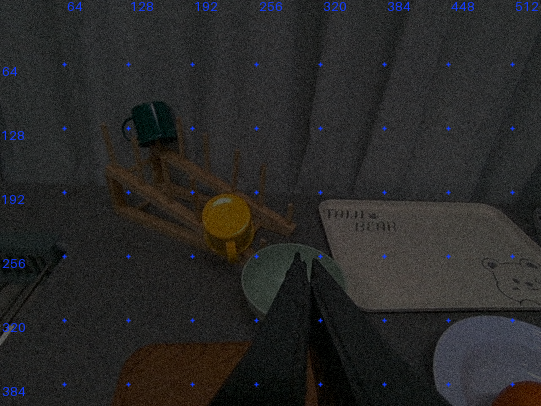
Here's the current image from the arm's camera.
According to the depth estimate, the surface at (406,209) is 71 cm from the camera.
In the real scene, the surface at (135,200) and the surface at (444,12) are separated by 63 cm, point to point.
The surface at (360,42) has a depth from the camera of 57 cm.
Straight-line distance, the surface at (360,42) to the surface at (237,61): 21 cm.
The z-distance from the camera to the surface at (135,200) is 65 cm.
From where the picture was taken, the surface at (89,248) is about 55 cm away.
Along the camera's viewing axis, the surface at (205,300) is 47 cm out.
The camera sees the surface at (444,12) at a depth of 53 cm.
